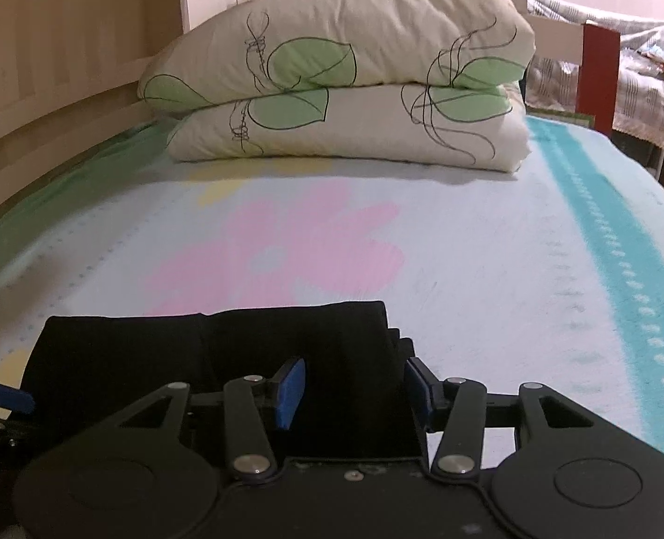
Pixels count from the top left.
(1) How far away from the viewer does the point at (560, 340) sit? Answer in inches. Use a full sentence.
Solution: The point at (560, 340) is at a depth of 7.4 inches.
(2) Need to know the nearer one: the point at (265, 223) or the point at (146, 204). Use a full sentence.
Solution: Out of the point at (265, 223) and the point at (146, 204), closest to the camera is the point at (265, 223).
(3) What is the distance between the camera and the point at (617, 312)? Answer in inches. Use a full sentence.
Solution: The camera's distance to the point at (617, 312) comes out to 7.8 inches.
(4) How far from the camera would you say the point at (169, 239) is? Answer in inches. Use a full sentence.
Solution: The point at (169, 239) sits 14.0 inches from the camera.
(5) depth of the point at (552, 219)
Answer in inches. Use a full sentence.
Solution: The camera is separated from the point at (552, 219) by 12.4 inches.
(6) how far away is the point at (291, 117) from the camera in this shot
Answer in inches. Use a full sentence.
Solution: Relative to the camera, the point at (291, 117) sits at a depth of 18.3 inches.
(7) I'm wondering how far the point at (552, 219) is from the point at (169, 239). Answer in inches. Use a full sentence.
Solution: The estimated distance from the point at (552, 219) to the point at (169, 239) is 16.3 inches.
